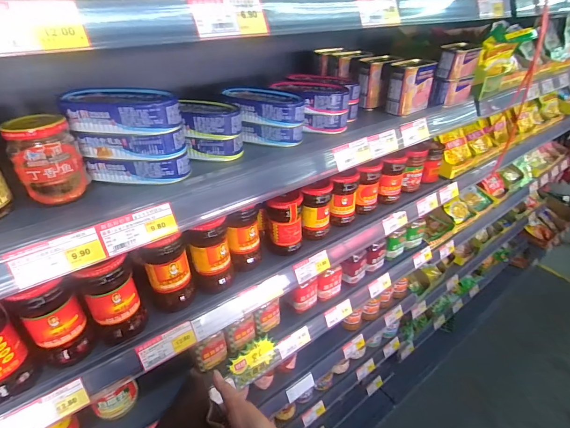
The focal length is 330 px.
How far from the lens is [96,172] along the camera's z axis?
0.42 meters

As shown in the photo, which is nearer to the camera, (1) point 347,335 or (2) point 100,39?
(2) point 100,39

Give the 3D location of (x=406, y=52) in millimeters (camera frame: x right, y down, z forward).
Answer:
(296, -394, 816)

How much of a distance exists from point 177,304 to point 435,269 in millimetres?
1098

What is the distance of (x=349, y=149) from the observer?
0.54 m

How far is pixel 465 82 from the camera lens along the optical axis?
0.70 m

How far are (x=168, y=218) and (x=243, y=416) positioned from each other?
9.95 inches

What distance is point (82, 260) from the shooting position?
344 millimetres

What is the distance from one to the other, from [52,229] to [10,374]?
0.17 meters

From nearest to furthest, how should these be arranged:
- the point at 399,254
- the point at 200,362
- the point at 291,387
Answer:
1. the point at 200,362
2. the point at 291,387
3. the point at 399,254

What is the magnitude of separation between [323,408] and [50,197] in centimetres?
95.5

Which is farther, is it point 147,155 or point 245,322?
point 245,322

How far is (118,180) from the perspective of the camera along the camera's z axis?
1.381 ft

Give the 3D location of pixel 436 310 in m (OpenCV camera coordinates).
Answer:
(0.709, 0.450, 1.568)

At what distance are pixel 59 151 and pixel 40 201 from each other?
6.2 cm

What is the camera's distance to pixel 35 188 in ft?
1.19

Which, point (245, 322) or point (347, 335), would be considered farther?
point (347, 335)

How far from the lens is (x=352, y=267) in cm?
81.4

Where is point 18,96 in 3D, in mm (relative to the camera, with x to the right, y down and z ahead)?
(-459, -202, 576)

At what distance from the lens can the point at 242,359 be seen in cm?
65.3

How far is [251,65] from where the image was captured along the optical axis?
753 millimetres

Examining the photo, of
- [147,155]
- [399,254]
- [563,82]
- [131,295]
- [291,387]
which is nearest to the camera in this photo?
[147,155]

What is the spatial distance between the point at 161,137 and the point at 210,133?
8.0 cm
